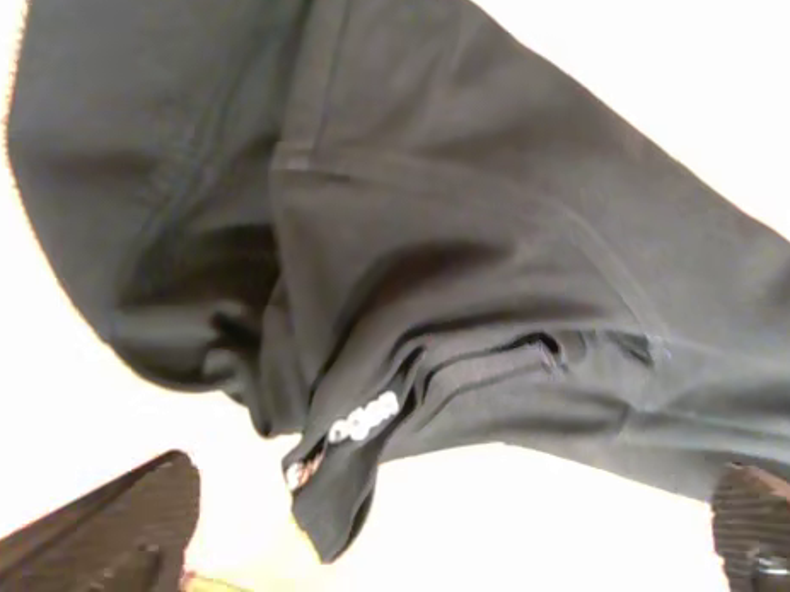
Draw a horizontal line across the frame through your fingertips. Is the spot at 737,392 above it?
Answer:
Yes.
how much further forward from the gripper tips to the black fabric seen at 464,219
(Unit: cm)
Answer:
The black fabric seen at 464,219 lies ahead of the gripper tips, along the gripper axis, by 12.3 centimeters.
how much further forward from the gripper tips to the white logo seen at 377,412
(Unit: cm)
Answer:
The white logo seen at 377,412 lies ahead of the gripper tips, along the gripper axis, by 9.4 centimeters.
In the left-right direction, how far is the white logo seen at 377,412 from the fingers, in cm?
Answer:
The side-to-side move that centers the gripper on the white logo seen at 377,412 is 3.0 centimeters left.
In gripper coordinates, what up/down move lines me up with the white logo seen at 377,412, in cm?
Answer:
The up/down offset of the white logo seen at 377,412 from the tool axis, in the end effector's frame, is 6.1 centimeters down.
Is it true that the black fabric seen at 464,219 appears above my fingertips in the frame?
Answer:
Yes.
